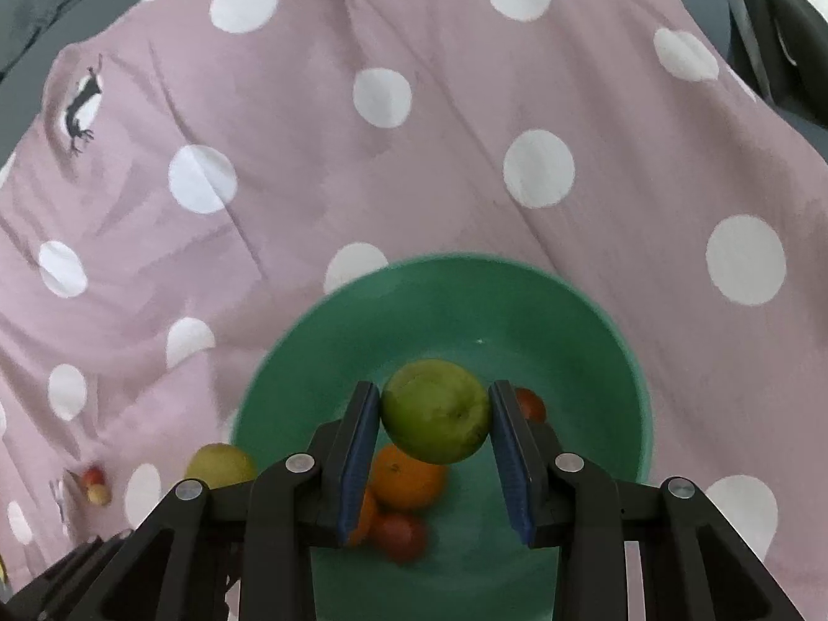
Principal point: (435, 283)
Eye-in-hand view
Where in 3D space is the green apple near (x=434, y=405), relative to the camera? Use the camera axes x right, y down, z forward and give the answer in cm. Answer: (0.0, 3.2, 10.4)
